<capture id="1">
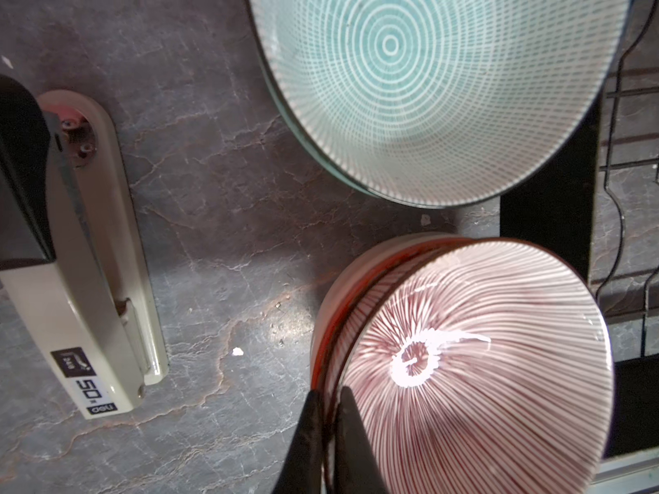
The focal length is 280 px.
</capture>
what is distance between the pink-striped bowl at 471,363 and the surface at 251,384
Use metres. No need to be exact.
0.13 meters
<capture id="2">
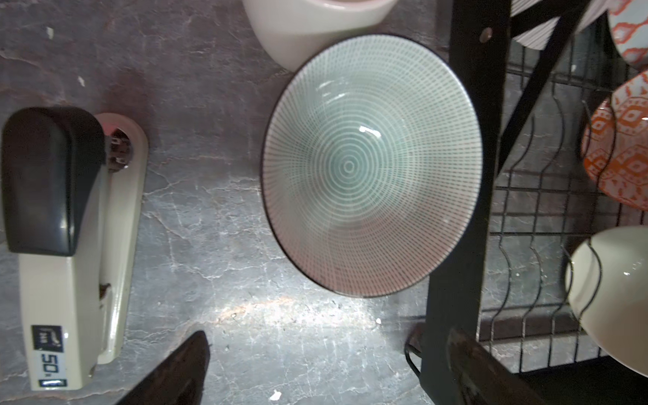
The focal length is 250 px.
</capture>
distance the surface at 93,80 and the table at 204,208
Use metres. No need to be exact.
0.10 meters
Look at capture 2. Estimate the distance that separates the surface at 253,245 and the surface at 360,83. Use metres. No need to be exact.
0.13 meters
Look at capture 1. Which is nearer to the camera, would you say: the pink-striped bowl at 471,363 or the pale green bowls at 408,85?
the pale green bowls
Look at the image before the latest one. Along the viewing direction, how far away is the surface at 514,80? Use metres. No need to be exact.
0.10 meters
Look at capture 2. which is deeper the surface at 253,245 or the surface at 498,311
the surface at 498,311
